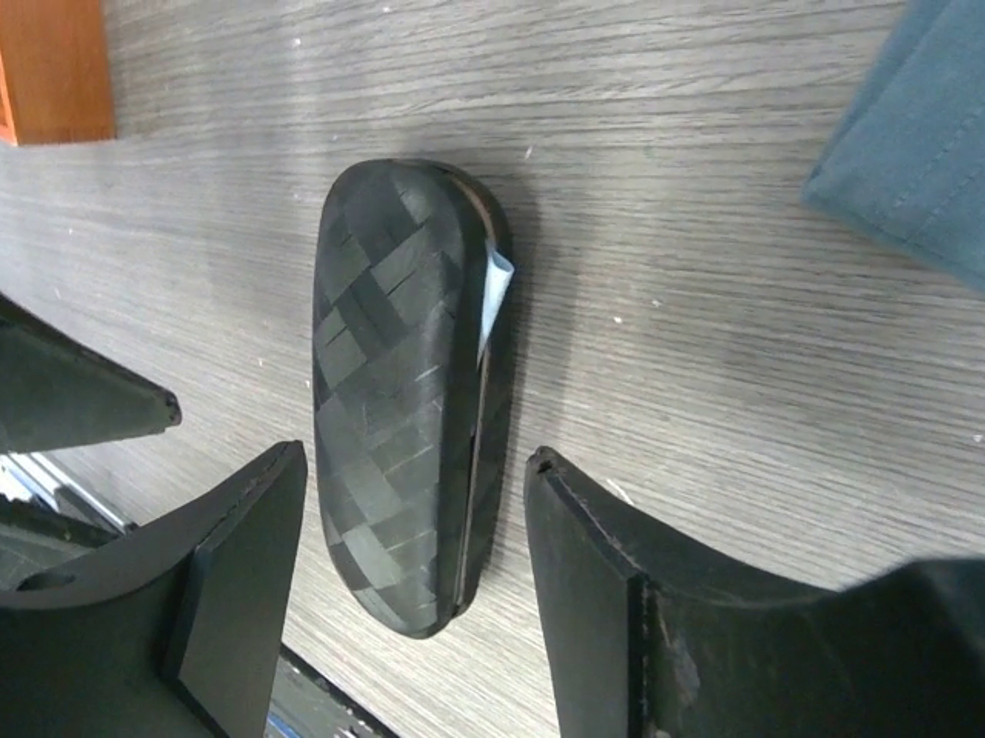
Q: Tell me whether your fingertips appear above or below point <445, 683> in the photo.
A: above
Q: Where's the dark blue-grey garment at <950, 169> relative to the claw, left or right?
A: right
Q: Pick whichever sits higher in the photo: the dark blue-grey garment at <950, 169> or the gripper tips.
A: the dark blue-grey garment at <950, 169>
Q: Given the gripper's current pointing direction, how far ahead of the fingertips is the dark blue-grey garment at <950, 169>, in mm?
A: 20 mm
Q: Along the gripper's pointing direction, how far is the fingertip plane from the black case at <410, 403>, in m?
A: 0.031 m
